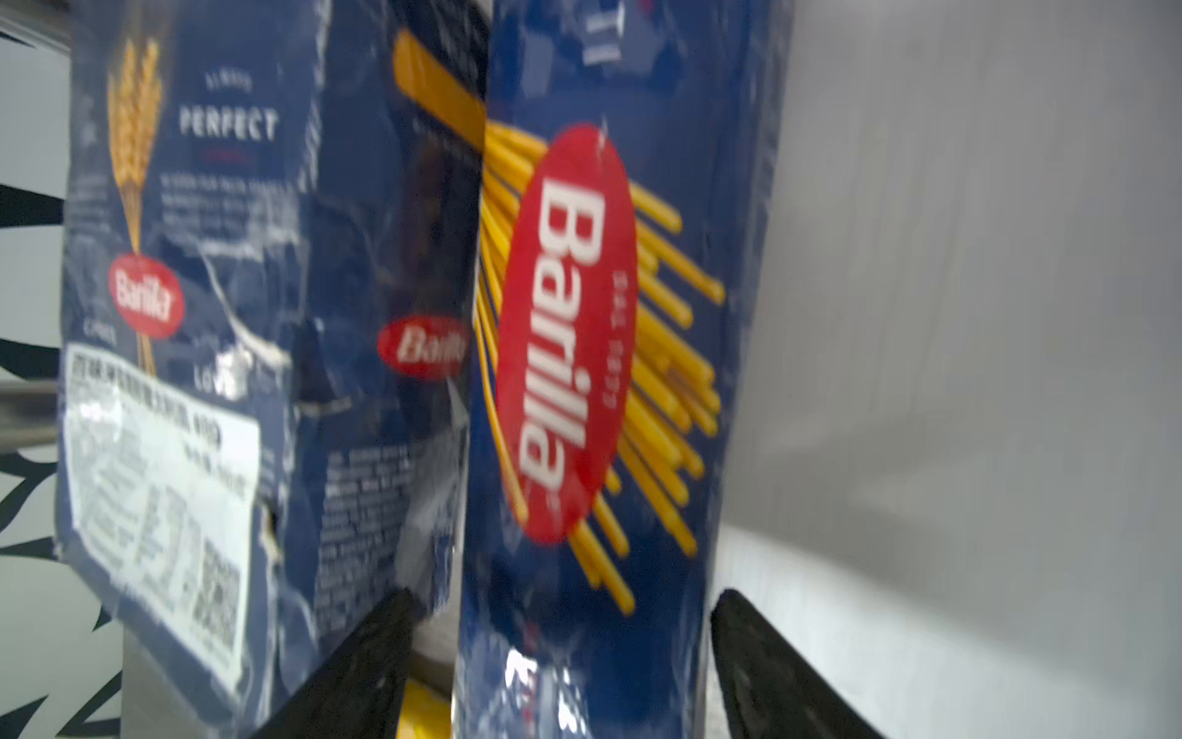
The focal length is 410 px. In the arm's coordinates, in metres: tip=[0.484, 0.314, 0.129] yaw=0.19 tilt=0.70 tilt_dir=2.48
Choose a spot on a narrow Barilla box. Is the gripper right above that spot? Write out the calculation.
Narrow Barilla box: at (576, 383)
Going straight down, the gripper lands at: (560, 609)
Error right in the image: about 0.006 m
Error up in the image: about 0.048 m
Image right, in the arm's axes = (cos(yaw), sin(yaw)) = (cos(0.19), sin(0.19)) = (0.982, 0.189)
Image up, in the arm's axes = (-sin(yaw), cos(yaw)) = (-0.189, 0.982)
Move = error right * image right + error up * image up = 0.006 * (0.982, 0.189) + 0.048 * (-0.189, 0.982) = (-0.003, 0.048) m
New position = tip + move = (0.484, 0.314) + (-0.003, 0.048) = (0.481, 0.362) m
Distance to move = sqrt((-0.003)^2 + 0.048^2) = 0.048 m
Lined up (within 0.02 m)? 0.048 >= 0.02, so no
